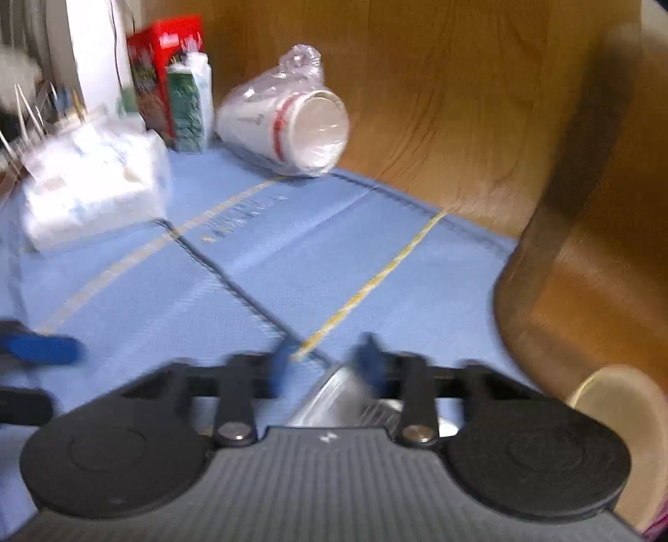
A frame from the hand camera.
distance from the blue cloth located at x=292, y=259 to the surface at x=127, y=203 is roughly 15.5 centimeters
The Euclidean distance from the surface at x=521, y=110 to the small flat packet located at x=338, y=400 measures 28.6 centimeters.
The distance separating the surface at x=274, y=33 and the surface at x=456, y=248 is roughly 34.5 centimeters.
From the viewpoint of this photo, the blue cloth located at x=292, y=259 is 21.8 centimeters away.
From the viewpoint of this photo, the small flat packet located at x=338, y=400 is 12.6 centimeters away.
The surface at x=358, y=202 is at a depth of 27.1 centimeters.
In camera coordinates, the surface at x=127, y=203 has a depth of 22.5 centimeters.
